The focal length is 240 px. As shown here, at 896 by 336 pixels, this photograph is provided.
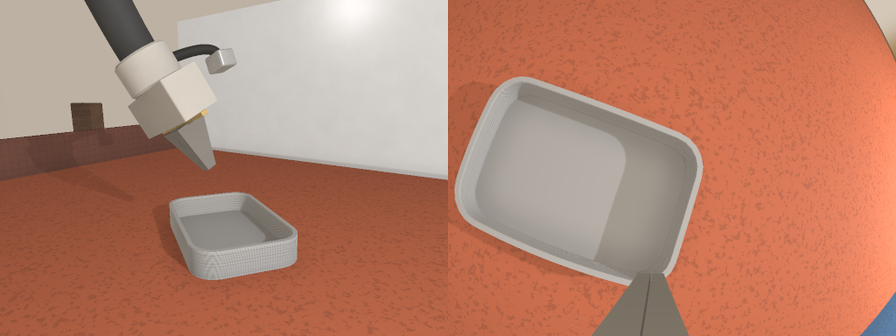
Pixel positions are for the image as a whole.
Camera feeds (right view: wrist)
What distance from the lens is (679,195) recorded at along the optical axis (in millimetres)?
279

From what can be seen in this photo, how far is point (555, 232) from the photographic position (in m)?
0.235

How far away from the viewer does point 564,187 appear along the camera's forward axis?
0.245m

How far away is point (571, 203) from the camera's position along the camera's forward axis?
0.245 m

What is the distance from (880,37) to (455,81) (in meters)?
1.256

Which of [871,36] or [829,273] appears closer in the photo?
[829,273]

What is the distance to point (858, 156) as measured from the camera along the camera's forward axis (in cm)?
40.3

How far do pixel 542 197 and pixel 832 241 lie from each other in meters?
0.450

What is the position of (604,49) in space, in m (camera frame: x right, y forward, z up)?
(-0.089, 0.282, 0.155)

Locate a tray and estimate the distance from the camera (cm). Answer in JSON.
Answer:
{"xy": [579, 181], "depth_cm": 25.0}

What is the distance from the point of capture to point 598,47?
281 mm

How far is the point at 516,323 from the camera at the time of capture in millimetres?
204

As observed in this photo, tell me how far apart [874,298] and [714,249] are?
503 mm

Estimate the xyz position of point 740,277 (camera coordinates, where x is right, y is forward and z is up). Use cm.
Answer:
(9.1, 29.0, -14.6)

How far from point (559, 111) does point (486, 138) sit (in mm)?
92

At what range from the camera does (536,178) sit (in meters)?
0.237

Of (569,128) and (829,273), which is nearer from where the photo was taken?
(569,128)

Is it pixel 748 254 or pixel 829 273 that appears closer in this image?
pixel 748 254
